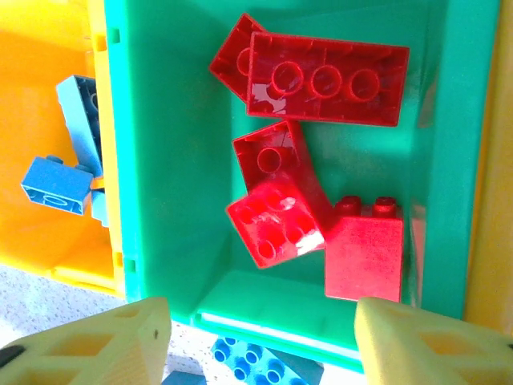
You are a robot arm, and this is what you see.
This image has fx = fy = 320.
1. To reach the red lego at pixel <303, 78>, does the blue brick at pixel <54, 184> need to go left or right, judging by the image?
Right
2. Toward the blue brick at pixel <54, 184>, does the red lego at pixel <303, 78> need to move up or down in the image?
Down
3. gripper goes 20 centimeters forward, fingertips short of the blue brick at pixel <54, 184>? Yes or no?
No
